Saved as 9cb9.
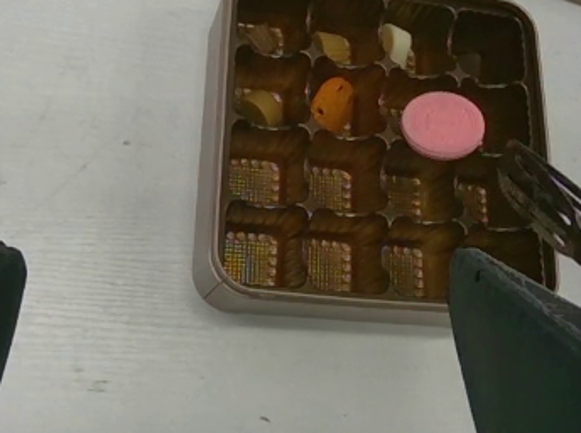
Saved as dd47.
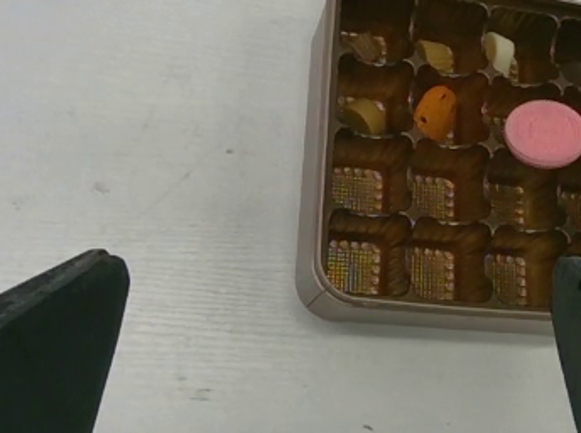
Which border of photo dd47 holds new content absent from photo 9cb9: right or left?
left
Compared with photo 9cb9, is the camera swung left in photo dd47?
yes
